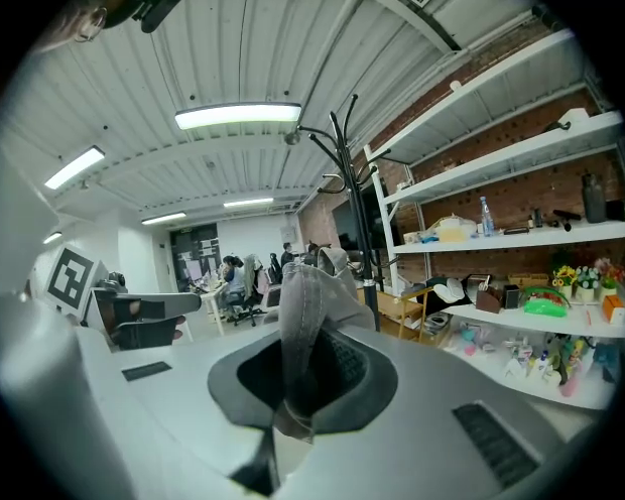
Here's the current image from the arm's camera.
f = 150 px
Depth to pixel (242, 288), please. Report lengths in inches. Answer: 94.1 inches
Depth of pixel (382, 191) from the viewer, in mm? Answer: 1222 millimetres
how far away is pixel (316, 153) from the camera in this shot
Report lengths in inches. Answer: 102.3 inches
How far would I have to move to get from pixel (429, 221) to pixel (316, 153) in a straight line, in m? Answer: 2.281 metres
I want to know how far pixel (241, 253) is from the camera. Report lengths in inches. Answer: 189.6 inches
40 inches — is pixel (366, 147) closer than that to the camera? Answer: no
